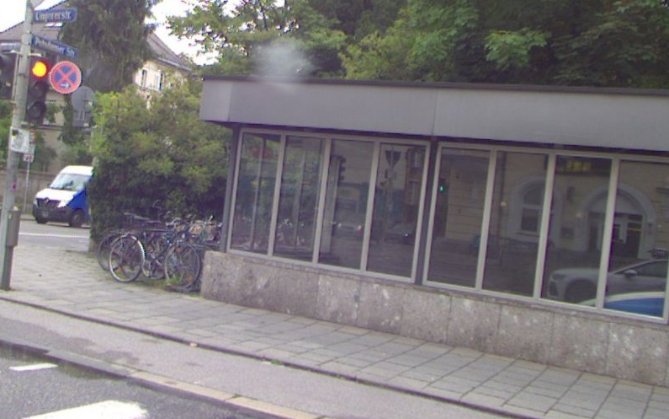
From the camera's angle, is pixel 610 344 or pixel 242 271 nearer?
pixel 610 344

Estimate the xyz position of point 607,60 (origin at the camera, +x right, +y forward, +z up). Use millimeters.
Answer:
(3780, 12316, 2017)

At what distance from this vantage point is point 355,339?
398 inches

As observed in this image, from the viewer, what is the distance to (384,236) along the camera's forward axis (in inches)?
593

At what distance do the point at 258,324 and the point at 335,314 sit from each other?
1.18m

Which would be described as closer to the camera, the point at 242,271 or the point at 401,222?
the point at 242,271

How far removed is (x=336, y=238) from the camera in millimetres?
15349

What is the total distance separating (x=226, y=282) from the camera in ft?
38.3

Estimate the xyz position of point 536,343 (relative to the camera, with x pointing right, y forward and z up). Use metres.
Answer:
(2.29, 10.03, -1.49)

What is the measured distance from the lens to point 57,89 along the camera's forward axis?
34.9 ft

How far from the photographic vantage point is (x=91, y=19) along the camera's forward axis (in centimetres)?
4549

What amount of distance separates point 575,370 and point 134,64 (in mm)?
40702

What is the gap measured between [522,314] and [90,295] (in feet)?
18.1

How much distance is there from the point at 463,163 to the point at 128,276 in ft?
19.3

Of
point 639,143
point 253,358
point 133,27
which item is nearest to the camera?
point 253,358

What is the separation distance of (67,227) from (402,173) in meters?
18.1

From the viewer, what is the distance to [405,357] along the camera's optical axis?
934cm

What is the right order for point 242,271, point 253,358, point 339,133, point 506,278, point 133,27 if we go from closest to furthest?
point 253,358 < point 242,271 < point 339,133 < point 506,278 < point 133,27

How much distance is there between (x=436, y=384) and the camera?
8117 millimetres

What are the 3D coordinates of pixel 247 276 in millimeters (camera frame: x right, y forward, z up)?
(-1237, 11603, -915)

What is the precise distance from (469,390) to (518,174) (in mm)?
6769

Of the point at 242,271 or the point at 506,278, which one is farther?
the point at 506,278

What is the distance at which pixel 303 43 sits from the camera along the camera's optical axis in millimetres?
21140
